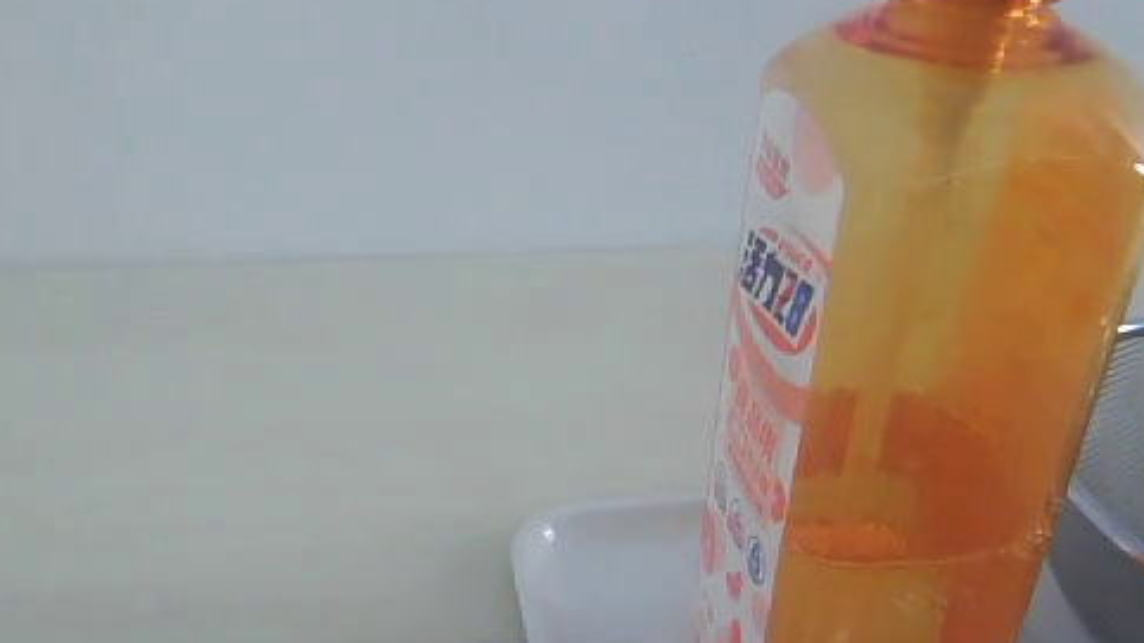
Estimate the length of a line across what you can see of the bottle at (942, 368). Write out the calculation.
Actual size ≈ 9.0 cm
Edges: (728, 337), (1095, 390)
Size in pixels = √((1095 - 728)² + (390 - 337)²) = 371 px
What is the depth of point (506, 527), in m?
0.463
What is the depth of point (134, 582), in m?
0.430
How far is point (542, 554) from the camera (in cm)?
44.6
